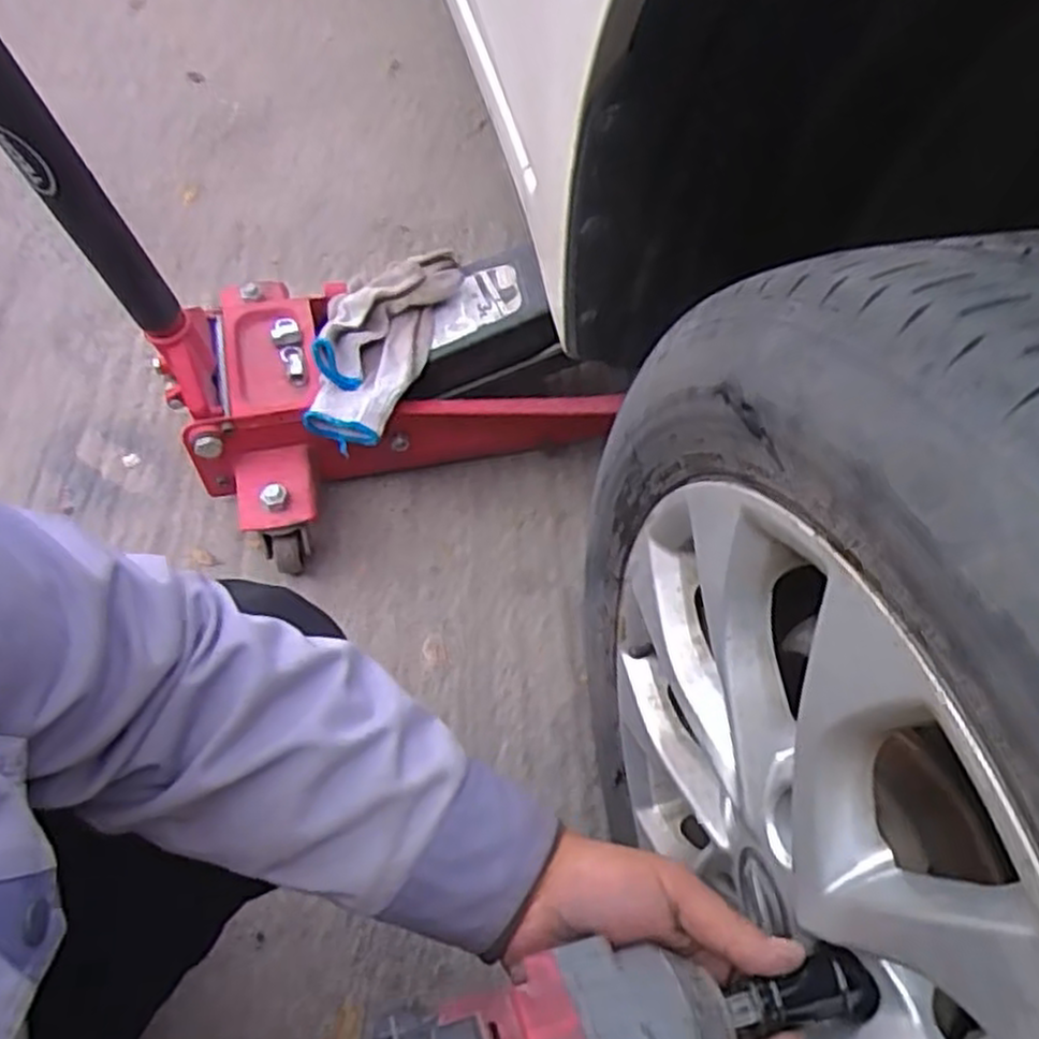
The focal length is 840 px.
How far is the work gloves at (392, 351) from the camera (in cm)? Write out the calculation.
Edge pixels: (431, 252), (342, 453)
Real size: about 21.4 cm
Size in the image = sqrt((431 - 342)^2 + (453 - 252)^2) = 220 px
Distance = focal length * real size / size in the image = 840 * 21.4 / 220 = 81.7 cm
